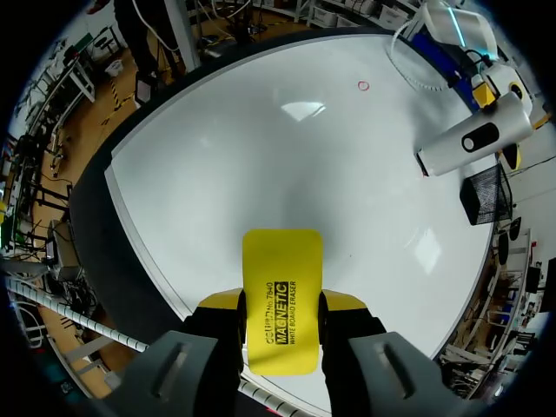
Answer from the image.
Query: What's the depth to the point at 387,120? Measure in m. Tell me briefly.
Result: In camera coordinates, the point at 387,120 has a depth of 0.211 m.
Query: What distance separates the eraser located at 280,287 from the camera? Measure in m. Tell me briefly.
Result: Seen from the camera, the eraser located at 280,287 lies at a depth of 0.094 m.
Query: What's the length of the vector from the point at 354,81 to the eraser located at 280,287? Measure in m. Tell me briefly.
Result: The distance from the point at 354,81 to the eraser located at 280,287 is 0.306 m.
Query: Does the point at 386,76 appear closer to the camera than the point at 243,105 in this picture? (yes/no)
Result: No
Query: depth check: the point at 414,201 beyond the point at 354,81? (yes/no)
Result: No
